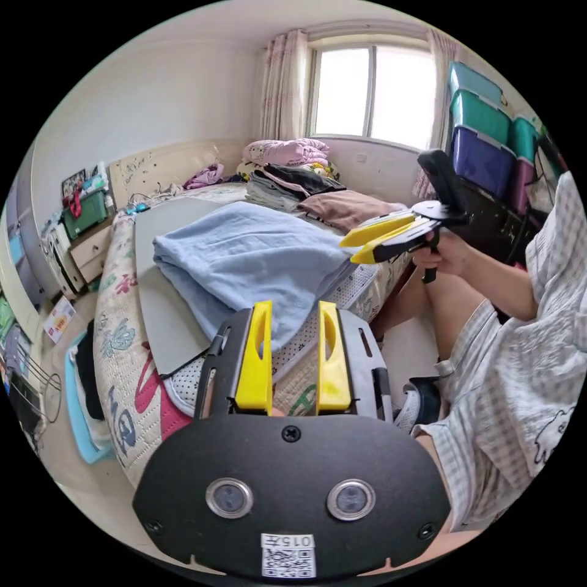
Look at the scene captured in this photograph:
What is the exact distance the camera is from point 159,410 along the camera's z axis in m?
0.142

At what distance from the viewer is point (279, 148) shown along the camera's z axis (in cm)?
124.3

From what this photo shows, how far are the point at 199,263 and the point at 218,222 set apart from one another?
0.141 metres

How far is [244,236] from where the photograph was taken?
33.9 cm

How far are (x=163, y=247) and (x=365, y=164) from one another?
2039 millimetres

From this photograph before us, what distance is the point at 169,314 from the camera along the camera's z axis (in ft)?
0.819

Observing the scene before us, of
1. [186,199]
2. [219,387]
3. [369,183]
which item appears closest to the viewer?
[219,387]

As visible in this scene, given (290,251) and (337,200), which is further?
(337,200)

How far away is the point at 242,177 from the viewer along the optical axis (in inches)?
66.40

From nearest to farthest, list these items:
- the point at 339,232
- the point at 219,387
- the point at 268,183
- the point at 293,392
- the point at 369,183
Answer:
the point at 219,387, the point at 293,392, the point at 339,232, the point at 268,183, the point at 369,183

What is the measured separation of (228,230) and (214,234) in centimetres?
3.7

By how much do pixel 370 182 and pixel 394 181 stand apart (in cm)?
26.9

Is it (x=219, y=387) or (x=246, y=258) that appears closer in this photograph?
(x=219, y=387)

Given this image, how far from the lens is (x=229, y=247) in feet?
1.086

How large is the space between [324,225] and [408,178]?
1.480m

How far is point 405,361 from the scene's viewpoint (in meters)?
0.781

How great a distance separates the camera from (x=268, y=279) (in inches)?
11.00

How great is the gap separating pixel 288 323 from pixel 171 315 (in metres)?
0.204

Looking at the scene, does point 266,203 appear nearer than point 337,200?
No

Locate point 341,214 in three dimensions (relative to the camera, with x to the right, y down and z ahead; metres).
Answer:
(0.175, -0.326, 0.604)

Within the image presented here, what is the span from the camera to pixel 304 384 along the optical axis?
0.887 ft

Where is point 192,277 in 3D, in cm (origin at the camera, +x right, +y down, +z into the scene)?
(-19.2, -4.0, 28.2)

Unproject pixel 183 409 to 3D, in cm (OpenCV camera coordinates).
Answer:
(-13.1, 12.9, 14.8)
